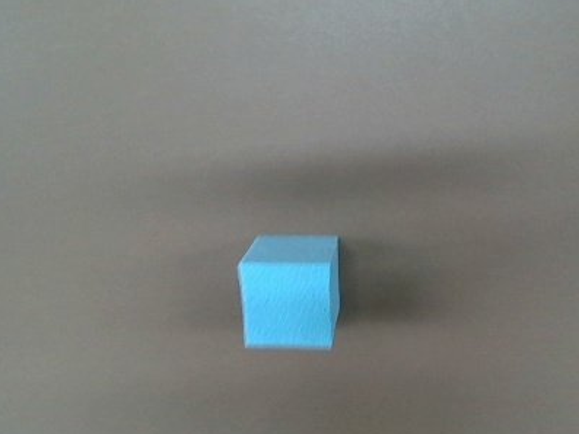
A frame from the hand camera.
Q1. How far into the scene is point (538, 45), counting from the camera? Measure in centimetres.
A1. Approximately 35.5 cm.

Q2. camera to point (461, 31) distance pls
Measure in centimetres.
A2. Approximately 36.0 cm.

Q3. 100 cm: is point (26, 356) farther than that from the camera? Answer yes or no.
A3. No.

